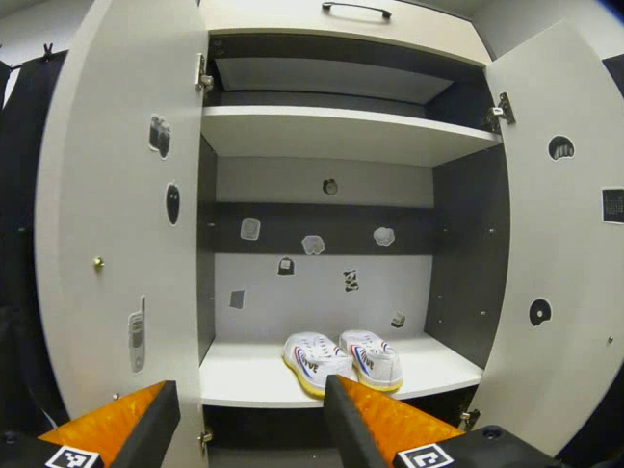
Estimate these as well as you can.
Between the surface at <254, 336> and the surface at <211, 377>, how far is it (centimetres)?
Approx. 19.9cm
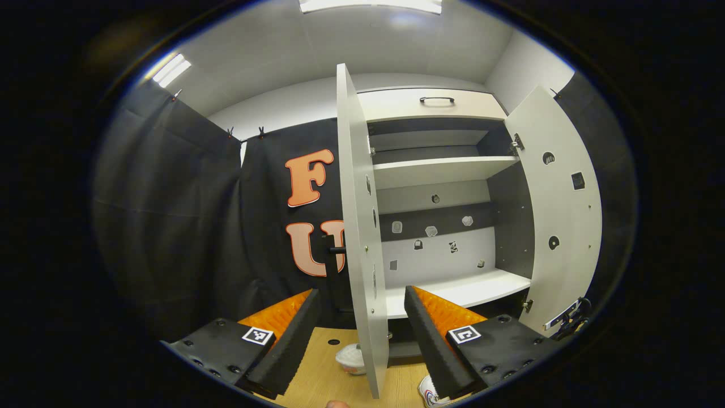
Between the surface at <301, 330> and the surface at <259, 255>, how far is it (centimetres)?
Approx. 89.9cm
